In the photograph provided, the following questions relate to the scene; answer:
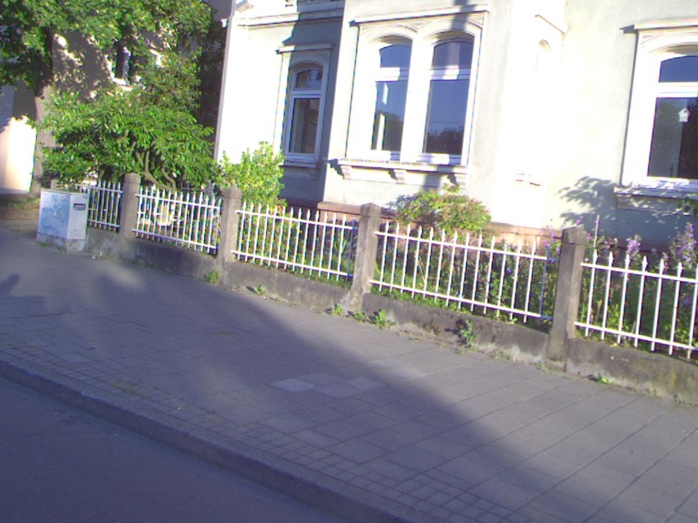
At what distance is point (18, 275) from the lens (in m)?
9.62

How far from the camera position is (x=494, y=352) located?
694cm

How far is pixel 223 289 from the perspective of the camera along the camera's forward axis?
9.81 metres

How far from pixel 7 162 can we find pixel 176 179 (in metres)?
9.94

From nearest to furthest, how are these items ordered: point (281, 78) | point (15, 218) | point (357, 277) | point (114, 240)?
1. point (357, 277)
2. point (114, 240)
3. point (281, 78)
4. point (15, 218)

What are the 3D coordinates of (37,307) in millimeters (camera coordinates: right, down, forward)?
(-3250, 454, 7585)

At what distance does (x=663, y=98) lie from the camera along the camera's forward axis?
9555 millimetres

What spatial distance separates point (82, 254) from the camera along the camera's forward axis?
12358mm

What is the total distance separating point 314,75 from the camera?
1711 cm

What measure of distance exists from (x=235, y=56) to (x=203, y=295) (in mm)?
8136

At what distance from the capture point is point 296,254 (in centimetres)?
1092

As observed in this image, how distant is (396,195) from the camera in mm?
11005

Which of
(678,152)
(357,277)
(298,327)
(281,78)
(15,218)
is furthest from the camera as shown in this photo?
(15,218)

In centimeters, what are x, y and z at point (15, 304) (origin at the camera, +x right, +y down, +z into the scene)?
(-350, 43, 767)

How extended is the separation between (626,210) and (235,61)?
9626 mm

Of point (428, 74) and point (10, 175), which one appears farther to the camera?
point (10, 175)

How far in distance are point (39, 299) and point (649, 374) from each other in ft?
21.3

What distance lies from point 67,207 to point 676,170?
10.3m

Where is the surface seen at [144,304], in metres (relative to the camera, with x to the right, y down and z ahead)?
(-2.35, 0.47, 8.29)

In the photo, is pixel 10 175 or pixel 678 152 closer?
pixel 678 152

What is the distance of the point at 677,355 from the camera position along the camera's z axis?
20.4ft

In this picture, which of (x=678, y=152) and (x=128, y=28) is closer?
(x=678, y=152)

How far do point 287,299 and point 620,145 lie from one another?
531 centimetres
